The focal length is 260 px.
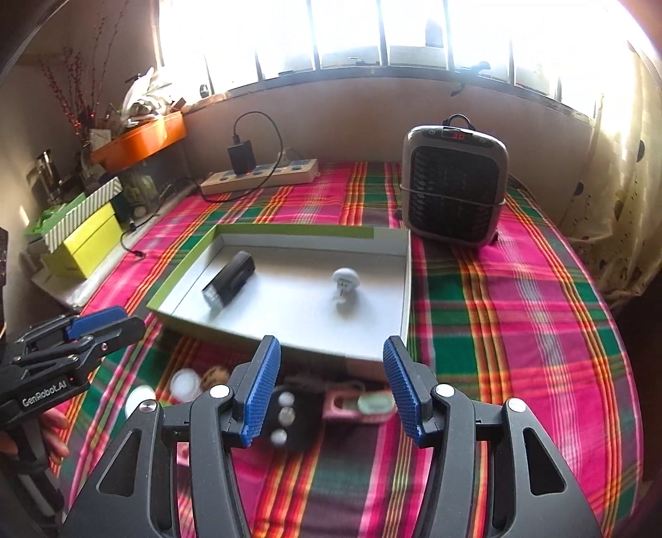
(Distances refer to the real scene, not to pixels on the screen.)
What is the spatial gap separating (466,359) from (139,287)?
1.318 ft

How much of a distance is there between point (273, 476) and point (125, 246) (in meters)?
0.51

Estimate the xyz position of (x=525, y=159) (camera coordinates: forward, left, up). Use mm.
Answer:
(402, -444, 266)

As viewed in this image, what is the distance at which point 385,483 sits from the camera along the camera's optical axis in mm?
119

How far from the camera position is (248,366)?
0.299 feet

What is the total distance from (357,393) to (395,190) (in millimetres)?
342

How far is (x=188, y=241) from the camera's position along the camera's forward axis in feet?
1.17

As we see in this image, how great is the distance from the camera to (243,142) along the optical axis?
0.44 m

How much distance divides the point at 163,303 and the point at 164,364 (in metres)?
0.07

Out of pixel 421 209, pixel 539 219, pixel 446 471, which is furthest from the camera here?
pixel 539 219

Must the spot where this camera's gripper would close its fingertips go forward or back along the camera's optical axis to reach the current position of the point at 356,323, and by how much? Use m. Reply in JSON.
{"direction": "forward", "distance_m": 0.084}

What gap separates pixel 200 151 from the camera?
21.66 inches

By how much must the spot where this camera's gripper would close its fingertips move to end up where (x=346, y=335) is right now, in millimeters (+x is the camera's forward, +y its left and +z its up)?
(77, -13, -11)

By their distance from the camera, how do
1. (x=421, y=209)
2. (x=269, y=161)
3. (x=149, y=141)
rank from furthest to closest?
(x=269, y=161)
(x=149, y=141)
(x=421, y=209)

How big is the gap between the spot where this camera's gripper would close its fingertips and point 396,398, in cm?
4.8

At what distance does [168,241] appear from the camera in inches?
14.33

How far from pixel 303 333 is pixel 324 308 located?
3.1cm

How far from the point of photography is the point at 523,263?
0.24 m

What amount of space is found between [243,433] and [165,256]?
1.189ft

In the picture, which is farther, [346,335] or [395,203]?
[395,203]

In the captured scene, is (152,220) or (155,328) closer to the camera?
(155,328)

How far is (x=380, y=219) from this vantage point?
1.083 feet

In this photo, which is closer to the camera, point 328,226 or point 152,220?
point 328,226

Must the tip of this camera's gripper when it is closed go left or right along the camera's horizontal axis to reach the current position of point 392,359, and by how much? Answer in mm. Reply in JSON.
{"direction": "right", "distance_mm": 25}

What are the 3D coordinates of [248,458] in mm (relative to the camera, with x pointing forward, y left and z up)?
(138, 56, -126)

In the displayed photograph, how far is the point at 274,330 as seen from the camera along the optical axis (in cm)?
21.8

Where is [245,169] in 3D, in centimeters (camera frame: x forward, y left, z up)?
(47.4, 17.3, 22.3)
